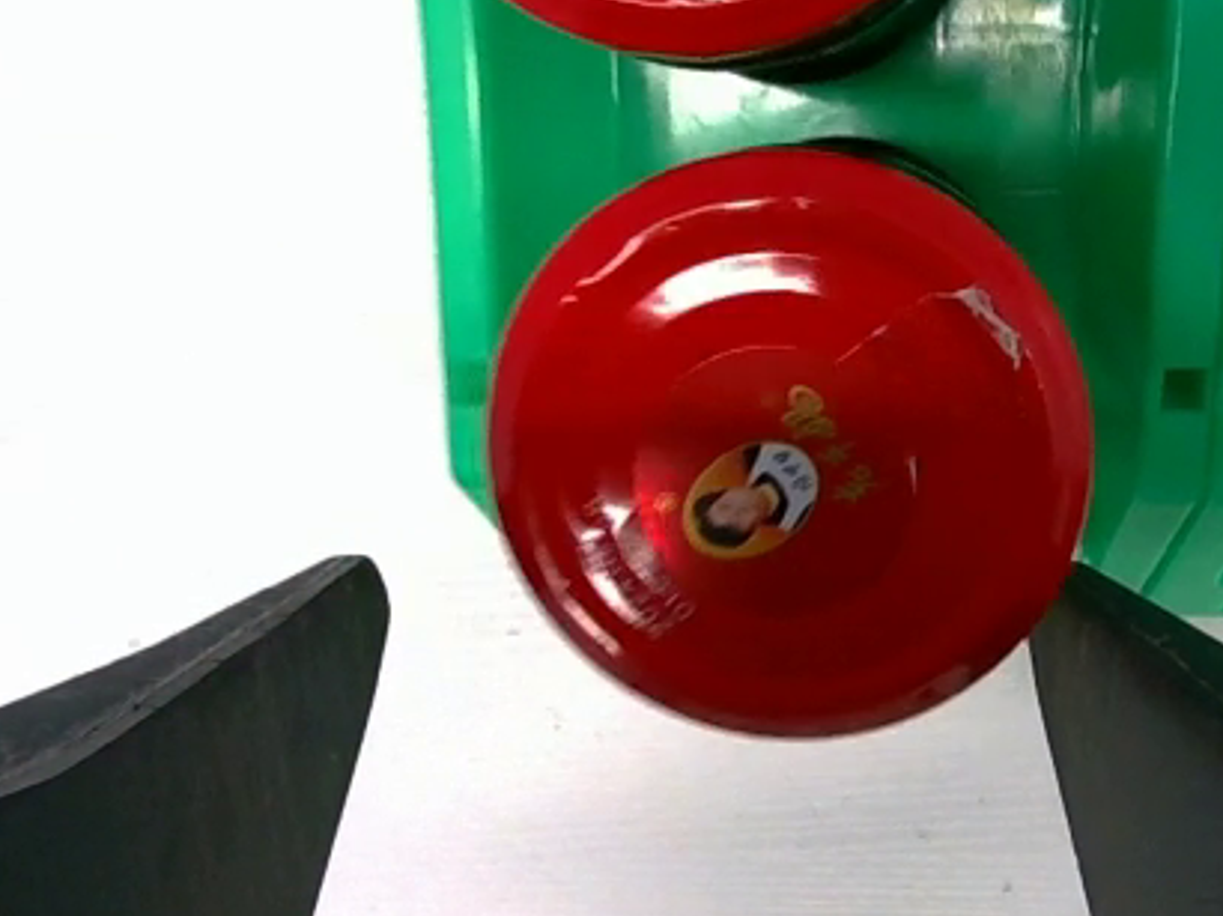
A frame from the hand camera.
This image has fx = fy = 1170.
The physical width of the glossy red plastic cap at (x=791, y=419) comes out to 0.06 metres.
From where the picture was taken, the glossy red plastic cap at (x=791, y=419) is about 0.12 metres away.
